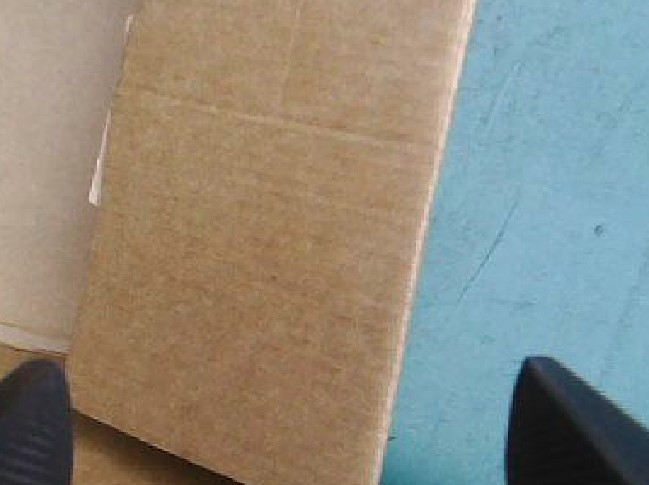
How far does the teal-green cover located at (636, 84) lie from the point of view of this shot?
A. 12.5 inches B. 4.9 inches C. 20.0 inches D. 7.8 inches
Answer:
A
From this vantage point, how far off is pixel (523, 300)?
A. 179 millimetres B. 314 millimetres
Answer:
B
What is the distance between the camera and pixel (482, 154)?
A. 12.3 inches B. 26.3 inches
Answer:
A
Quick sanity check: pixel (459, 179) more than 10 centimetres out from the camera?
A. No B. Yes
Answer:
B
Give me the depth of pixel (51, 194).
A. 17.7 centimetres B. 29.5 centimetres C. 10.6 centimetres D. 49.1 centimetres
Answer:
B
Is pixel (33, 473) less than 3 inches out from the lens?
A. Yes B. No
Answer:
B
